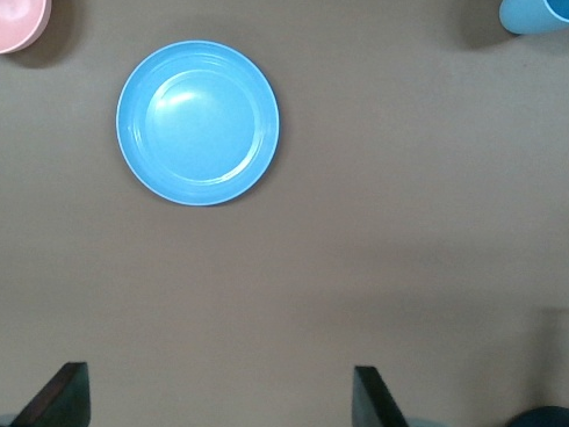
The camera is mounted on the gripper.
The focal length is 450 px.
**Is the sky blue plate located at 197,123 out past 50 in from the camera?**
nope

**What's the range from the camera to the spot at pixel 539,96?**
roughly 58.7 cm

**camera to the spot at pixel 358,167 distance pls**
roughly 58.7 cm

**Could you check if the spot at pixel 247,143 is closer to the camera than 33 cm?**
nope

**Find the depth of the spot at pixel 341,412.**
roughly 64.1 cm

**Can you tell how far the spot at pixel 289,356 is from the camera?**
roughly 62.3 cm

